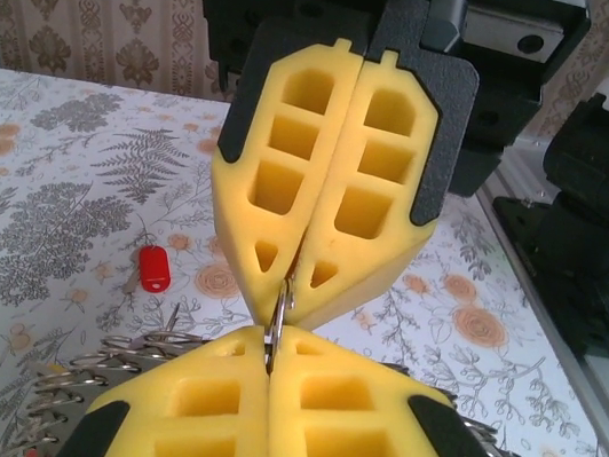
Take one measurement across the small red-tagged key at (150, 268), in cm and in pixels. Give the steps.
True size ≈ 2.2 cm
Edges: (140, 270), (169, 267)
Apparent size = √((169 - 140)² + (270 - 267)²) = 29 px
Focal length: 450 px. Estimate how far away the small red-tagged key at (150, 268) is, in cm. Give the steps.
Depth = focal length × true size / apparent size = 450 × 2.2 / 29 = 34.1 cm
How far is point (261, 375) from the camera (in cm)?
7.1
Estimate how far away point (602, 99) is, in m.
0.332
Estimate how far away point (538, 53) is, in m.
0.118
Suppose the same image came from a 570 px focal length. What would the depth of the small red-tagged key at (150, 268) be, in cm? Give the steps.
Depth = focal length × true size / apparent size = 570 × 2.2 / 29 = 43.2 cm
